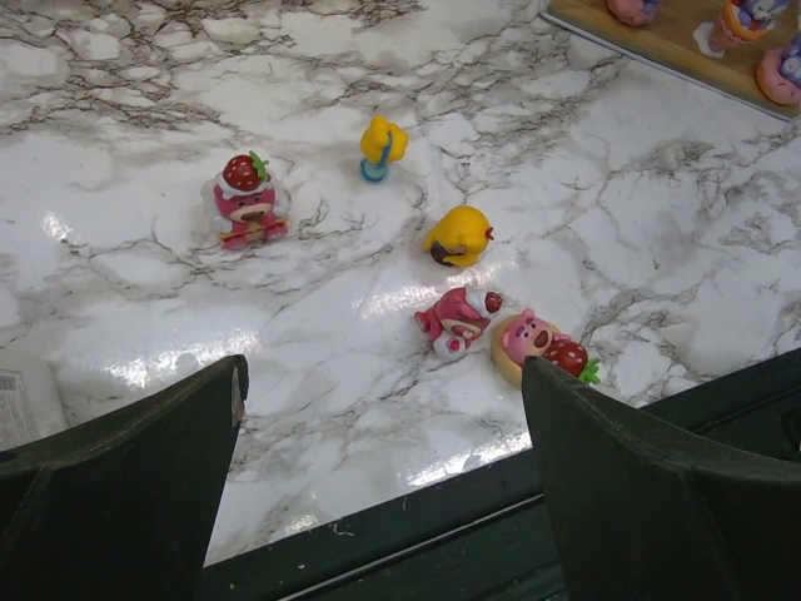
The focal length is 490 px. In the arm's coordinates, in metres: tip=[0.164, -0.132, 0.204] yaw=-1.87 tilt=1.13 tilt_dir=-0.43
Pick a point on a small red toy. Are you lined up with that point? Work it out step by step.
Small red toy: pixel (457, 319)
Spot straight below the gripper: (322, 401)
Offset right in the image ≈ 0.082 m
Offset up in the image ≈ 0.050 m
Image right, in the arm's axes = (cos(yaw), sin(yaw)) = (cos(-1.87), sin(-1.87)) = (-0.295, -0.956)
Image up, in the arm's axes = (-sin(yaw), cos(yaw)) = (0.956, -0.295)
Move = offset right × image right + offset up × image up = 0.082 × (-0.295, -0.956) + 0.050 × (0.956, -0.295) = (0.024, -0.093) m
Target = tip + move = (0.164, -0.132) + (0.024, -0.093) = (0.188, -0.225) m
Length of the move = √(0.024² + (-0.093)²) = 0.096 m
Lined up (within 0.02 m)? 0.096 ≥ 0.02, so no
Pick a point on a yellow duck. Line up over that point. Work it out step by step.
Yellow duck: pixel (457, 241)
Spot straight below the gripper: (322, 401)
Offset right in the image ≈ 0.082 m
Offset up in the image ≈ 0.104 m
Image right, in the arm's axes = (cos(yaw), sin(yaw)) = (cos(-1.87), sin(-1.87)) = (-0.295, -0.956)
Image up, in the arm's axes = (-sin(yaw), cos(yaw)) = (0.956, -0.295)
Move = offset right × image right + offset up × image up = 0.082 × (-0.295, -0.956) + 0.104 × (0.956, -0.295) = (0.075, -0.109) m
Target = tip + move = (0.164, -0.132) + (0.075, -0.109) = (0.239, -0.241) m
Length of the move = √(0.075² + (-0.109)²) = 0.132 m
Already lined up (within 0.02 m)? 0.132 ≥ 0.02, so no
